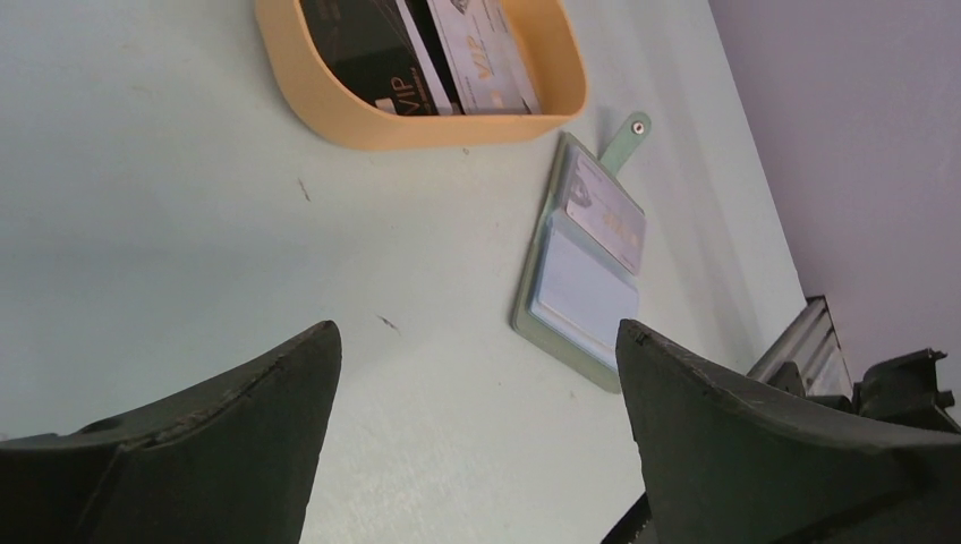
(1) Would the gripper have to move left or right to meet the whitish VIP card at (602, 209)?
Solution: Going by the photo, right.
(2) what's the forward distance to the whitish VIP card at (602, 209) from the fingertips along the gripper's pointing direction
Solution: Something like 6.9 in.
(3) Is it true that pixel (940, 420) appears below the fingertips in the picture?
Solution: Yes.
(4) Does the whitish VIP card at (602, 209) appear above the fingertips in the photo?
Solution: Yes.
